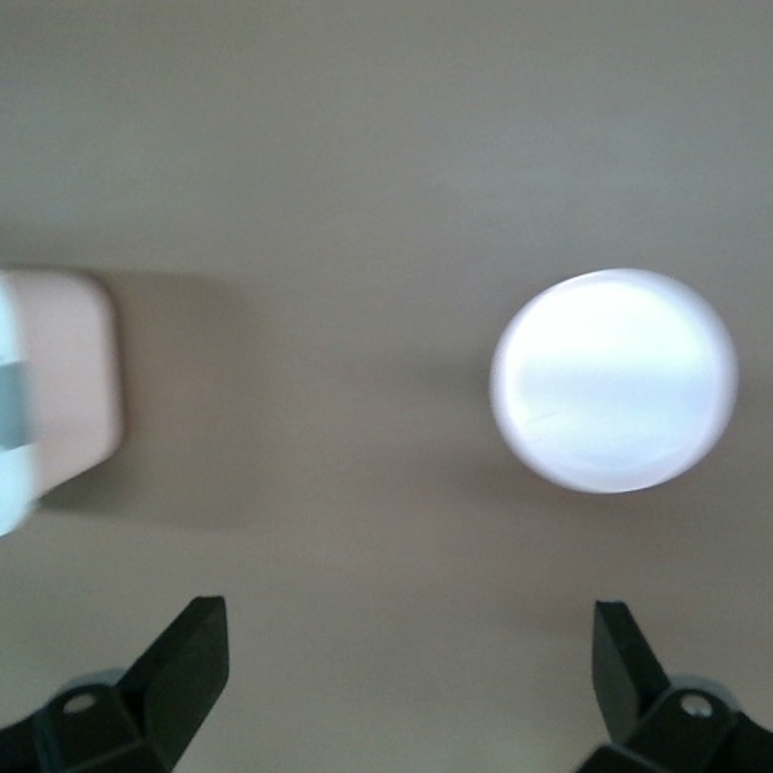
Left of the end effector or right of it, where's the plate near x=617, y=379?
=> right
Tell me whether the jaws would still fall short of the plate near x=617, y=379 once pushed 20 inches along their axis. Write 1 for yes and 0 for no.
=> 0
